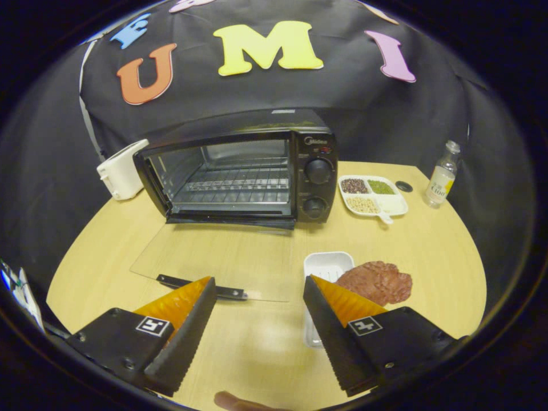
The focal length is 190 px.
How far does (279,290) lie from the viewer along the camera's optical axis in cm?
24.7

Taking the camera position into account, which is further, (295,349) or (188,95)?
(188,95)

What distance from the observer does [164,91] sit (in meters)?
0.474

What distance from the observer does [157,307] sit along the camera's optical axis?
8.0 cm

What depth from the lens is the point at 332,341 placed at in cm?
7.0

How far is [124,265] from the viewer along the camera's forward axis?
0.955 ft

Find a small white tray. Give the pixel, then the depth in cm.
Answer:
[328, 265], 25.3 cm

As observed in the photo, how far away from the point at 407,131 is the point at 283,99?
476mm

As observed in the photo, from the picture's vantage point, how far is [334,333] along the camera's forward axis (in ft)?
0.235

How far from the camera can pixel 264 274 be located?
273 mm

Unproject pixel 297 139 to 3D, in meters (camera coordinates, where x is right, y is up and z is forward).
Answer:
(0.031, 0.098, 0.227)

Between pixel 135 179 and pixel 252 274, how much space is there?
0.527 meters

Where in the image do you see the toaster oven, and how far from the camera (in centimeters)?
[240, 171], 46.2 centimeters

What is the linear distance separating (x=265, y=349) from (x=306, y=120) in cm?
38.9

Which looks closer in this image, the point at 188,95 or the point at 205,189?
the point at 205,189

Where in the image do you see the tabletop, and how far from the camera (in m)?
(246,347), 0.173 m

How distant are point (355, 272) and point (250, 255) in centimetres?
18.1

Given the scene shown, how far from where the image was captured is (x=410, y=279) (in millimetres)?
147

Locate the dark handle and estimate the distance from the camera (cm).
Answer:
[227,292], 20.8 cm

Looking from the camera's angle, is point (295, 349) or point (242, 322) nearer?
point (295, 349)

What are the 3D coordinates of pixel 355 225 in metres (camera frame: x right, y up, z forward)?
(0.161, -0.043, 0.341)
